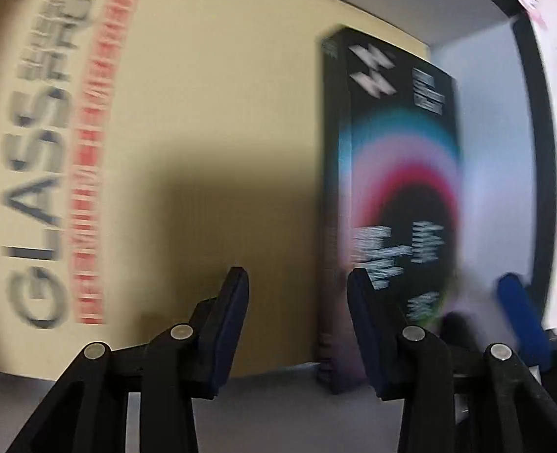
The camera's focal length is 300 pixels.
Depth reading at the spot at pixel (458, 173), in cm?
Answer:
16.8
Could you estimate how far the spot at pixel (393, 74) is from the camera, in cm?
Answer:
13.9
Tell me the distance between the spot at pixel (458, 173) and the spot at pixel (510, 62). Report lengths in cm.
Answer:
9.1
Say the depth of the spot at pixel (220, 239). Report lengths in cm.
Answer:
12.9
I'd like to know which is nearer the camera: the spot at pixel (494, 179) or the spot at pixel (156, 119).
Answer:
spot at pixel (156, 119)
